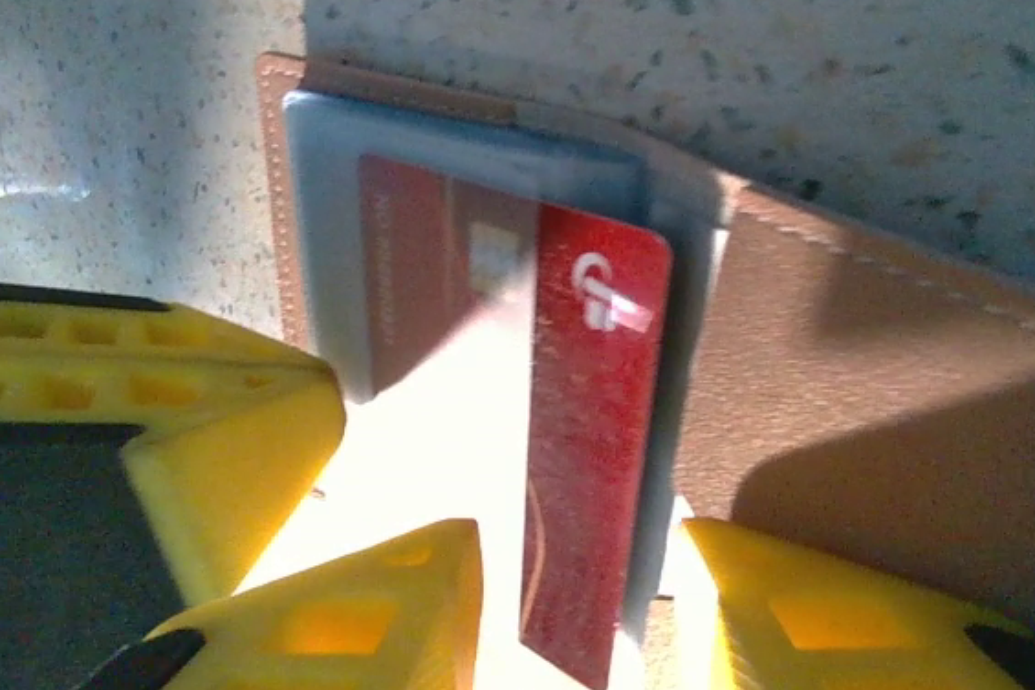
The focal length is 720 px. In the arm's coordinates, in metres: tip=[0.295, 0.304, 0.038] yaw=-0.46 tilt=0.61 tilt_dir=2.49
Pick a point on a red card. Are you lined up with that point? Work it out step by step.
Red card: at (598, 445)
Spot straight below the gripper: (631, 498)
Offset right in the picture ≈ -0.006 m
Offset up in the picture ≈ 0.007 m
Picture right, in the arm's axes = (cos(yaw), sin(yaw)) = (cos(-0.46), sin(-0.46)) = (0.896, -0.444)
Picture up, in the arm's axes = (-sin(yaw), cos(yaw)) = (0.444, 0.896)
Move = offset right × picture right + offset up × picture up = -0.006 × (0.896, -0.444) + 0.007 × (0.444, 0.896) = (-0.002, 0.009) m
Target = tip + move = (0.295, 0.304) + (-0.002, 0.009) = (0.293, 0.313) m
Length of the move = √((-0.002)² + 0.009²) = 0.009 m
Lined up (within 0.02 m)? 0.009 < 0.02, so yes
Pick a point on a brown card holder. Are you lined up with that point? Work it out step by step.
Brown card holder: at (894, 372)
Spot straight below the gripper: (631, 498)
Offset right in the picture ≈ 0.033 m
Offset up in the picture ≈ 0.031 m
Picture right, in the arm's axes = (cos(yaw), sin(yaw)) = (cos(-0.46), sin(-0.46)) = (0.896, -0.444)
Picture up, in the arm's axes = (-sin(yaw), cos(yaw)) = (0.444, 0.896)
Move = offset right × picture right + offset up × picture up = 0.033 × (0.896, -0.444) + 0.031 × (0.444, 0.896) = (0.043, 0.013) m
Target = tip + move = (0.295, 0.304) + (0.043, 0.013) = (0.338, 0.317) m
Length of the move = √(0.043² + 0.013²) = 0.045 m
Lined up (within 0.02 m)? 0.045 ≥ 0.02, so no
